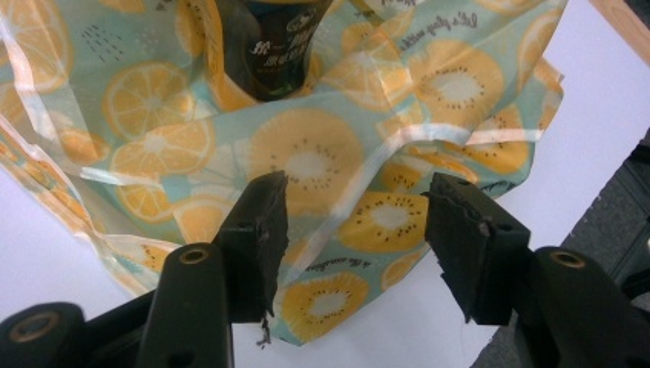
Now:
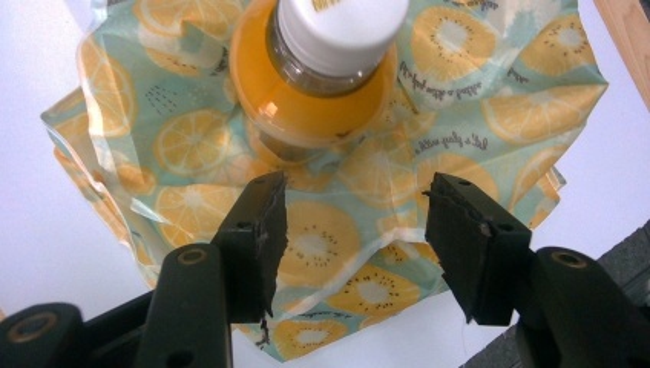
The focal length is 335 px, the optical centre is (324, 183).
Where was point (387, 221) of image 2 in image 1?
[388, 124]
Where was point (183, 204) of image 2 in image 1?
[143, 152]
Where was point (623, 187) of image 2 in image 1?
[613, 103]
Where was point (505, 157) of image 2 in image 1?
[499, 32]
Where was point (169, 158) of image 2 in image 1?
[125, 126]
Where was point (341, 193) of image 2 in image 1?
[328, 95]
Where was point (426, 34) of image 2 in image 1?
out of view
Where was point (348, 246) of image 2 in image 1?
[350, 158]
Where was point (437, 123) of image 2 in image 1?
[418, 14]
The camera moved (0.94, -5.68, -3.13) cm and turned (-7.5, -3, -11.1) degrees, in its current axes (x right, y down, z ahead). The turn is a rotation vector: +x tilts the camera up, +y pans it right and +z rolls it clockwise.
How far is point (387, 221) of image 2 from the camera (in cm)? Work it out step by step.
Match in image 1: (388, 124)
Lens distortion: small
Without the rotation = (388, 124) rotated by (7.5, 3, 11.1) degrees = (424, 93)
Shift in y = 93 - 221 = -128 px
Pixels from centre = 93 - 183 = -90 px
Depth = (focal length · move down - pixels from centre · move ahead) / shift = (335 · (-5.68) - (-90) · (-3.13)) / (-128) = (-1902.8 - 281.7) / (-128) = -2184.5 / (-128) = 17.1 cm
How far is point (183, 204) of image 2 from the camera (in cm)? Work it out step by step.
Match in image 1: (143, 152)
Lens distortion: small
Without the rotation = (143, 152) rotated by (7.5, 3, 11.1) degrees = (174, 76)
Shift in y = 76 - 204 = -128 px
Pixels from centre = 76 - 183 = -107 px
Depth = (focal length · move down - pixels from centre · move ahead) / shift = (335 · (-5.68) - (-107) · (-3.13)) / (-128) = (-1902.8 - 334.91) / (-128) = -2237.71 / (-128) = 17.5 cm
